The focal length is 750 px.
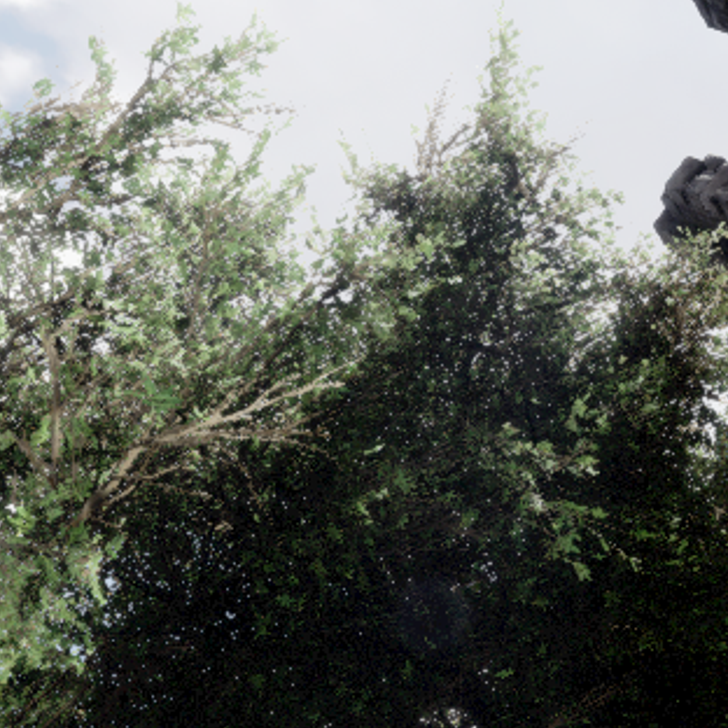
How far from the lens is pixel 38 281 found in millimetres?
5670

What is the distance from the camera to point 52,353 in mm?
2877

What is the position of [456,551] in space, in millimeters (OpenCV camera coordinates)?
(687, 1417, 5382)

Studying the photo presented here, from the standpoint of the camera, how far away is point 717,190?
15.1 meters

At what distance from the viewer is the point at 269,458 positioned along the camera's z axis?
181 inches

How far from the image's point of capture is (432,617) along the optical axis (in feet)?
18.5

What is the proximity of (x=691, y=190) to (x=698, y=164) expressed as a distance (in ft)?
2.22

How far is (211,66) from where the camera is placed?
16.0 ft

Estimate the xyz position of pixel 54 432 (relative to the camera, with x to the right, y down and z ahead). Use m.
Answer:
(-1.24, 0.30, 3.04)

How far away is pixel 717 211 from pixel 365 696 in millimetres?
13891

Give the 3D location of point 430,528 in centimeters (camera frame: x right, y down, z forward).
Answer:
(48, 120, 523)

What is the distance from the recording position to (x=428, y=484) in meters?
5.28

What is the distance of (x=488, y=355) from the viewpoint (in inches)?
274

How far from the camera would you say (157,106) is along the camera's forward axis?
17.3 ft
